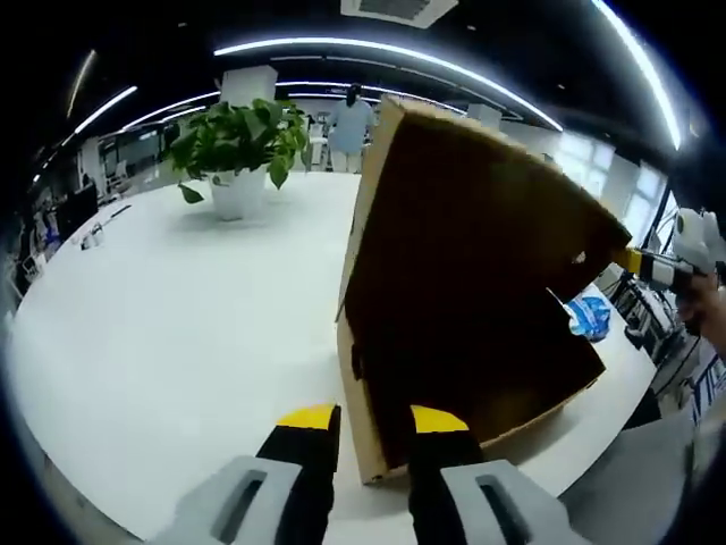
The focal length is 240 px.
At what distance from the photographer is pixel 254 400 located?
200 millimetres

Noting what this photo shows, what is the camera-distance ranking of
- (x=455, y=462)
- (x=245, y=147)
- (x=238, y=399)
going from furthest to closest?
(x=245, y=147)
(x=238, y=399)
(x=455, y=462)

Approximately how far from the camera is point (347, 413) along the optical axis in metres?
0.210

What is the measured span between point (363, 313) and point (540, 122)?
241.10 inches

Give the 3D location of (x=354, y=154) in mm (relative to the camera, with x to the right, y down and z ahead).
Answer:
(-234, -1663, 2465)

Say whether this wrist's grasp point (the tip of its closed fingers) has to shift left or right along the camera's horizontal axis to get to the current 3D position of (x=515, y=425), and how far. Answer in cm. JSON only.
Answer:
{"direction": "right", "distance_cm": 16.5}

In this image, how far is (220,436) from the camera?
161 millimetres

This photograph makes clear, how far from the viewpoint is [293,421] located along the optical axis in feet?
0.281

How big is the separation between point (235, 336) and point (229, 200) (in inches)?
14.66

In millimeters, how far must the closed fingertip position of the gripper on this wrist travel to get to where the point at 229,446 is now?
159

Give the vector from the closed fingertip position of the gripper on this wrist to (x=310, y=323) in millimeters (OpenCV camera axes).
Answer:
(-78, -17, 167)

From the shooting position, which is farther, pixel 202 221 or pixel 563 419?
pixel 202 221

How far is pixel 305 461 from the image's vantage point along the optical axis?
63mm

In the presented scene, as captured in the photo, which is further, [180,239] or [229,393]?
[180,239]

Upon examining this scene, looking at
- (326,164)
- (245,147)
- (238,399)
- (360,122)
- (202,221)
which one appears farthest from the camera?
(326,164)

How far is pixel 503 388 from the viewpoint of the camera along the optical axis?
0.244 metres

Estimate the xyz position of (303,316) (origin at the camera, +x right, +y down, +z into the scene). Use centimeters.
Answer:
(-9.1, 2.6, 29.8)

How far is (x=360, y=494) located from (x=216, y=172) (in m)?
0.569

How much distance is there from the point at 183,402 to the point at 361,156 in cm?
295.4

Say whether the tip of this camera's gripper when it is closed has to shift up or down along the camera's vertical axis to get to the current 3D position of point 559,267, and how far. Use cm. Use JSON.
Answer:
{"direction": "up", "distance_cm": 8.6}

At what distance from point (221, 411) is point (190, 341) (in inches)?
4.30

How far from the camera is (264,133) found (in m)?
0.356

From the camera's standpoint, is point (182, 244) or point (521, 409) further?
point (182, 244)

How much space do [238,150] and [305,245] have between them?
0.804 ft

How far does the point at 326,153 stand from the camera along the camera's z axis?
8.713 ft

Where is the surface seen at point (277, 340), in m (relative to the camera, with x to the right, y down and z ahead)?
(-0.114, 0.052, 0.262)

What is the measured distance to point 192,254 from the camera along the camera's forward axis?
1.178 feet
